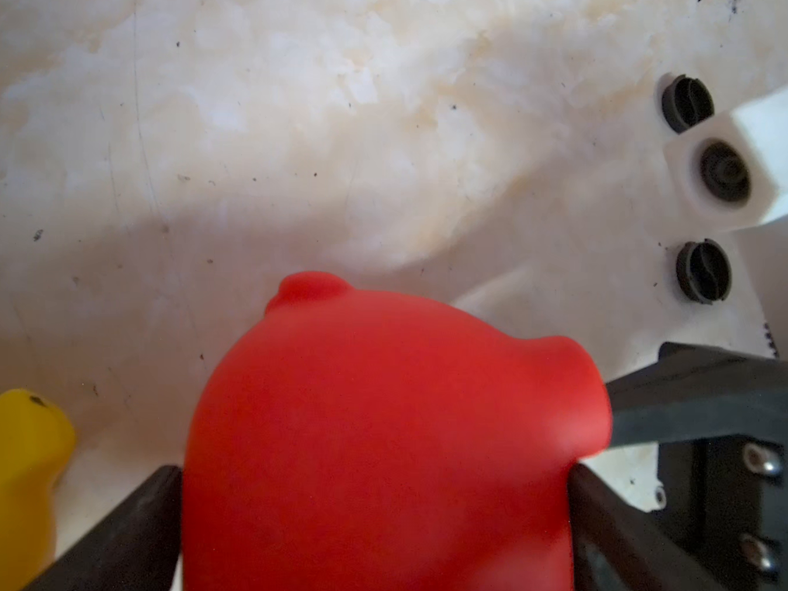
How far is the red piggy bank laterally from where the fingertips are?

Just about 0.4 cm right.

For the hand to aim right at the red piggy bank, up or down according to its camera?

Up, toward the red piggy bank.

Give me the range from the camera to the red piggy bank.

Maybe 7.4 cm.

